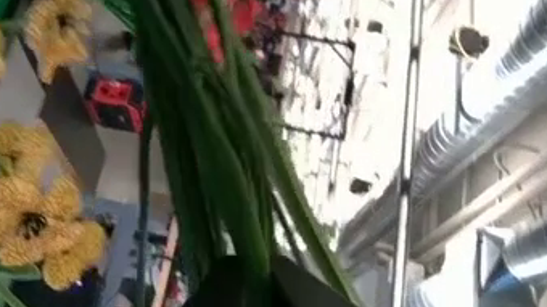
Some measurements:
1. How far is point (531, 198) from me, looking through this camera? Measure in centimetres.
Roughly 365.3 cm
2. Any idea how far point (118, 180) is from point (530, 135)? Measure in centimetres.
Roughly 331.7 cm
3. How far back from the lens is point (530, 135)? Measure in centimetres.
Roughly 383.6 cm
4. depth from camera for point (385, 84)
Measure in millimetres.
Roughly 4935 mm
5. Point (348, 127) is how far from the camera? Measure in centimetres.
Roughly 495.3 cm
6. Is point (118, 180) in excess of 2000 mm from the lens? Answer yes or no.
Yes
